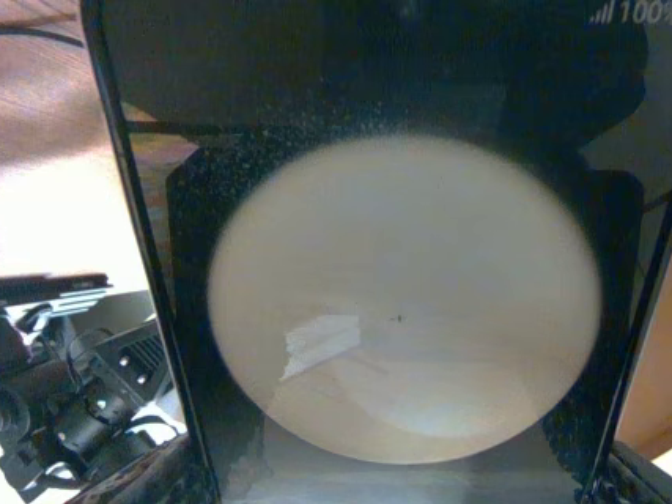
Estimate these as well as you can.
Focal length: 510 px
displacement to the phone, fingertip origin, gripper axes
0.0 inches right, 2.2 inches up, 0.1 inches back

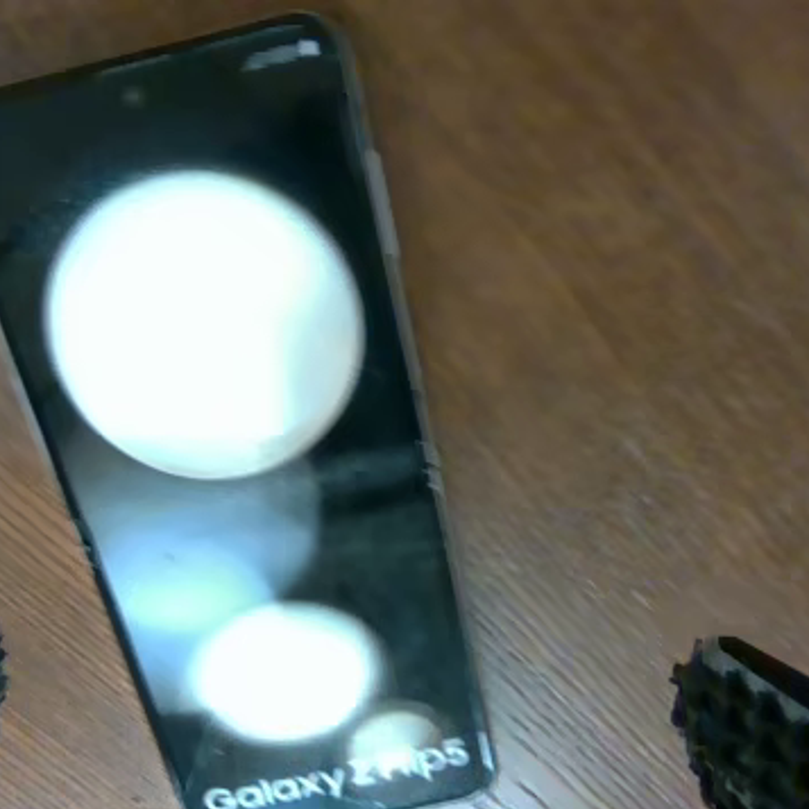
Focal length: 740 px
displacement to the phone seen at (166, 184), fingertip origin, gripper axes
1.3 inches left, 2.0 inches up, 2.4 inches forward

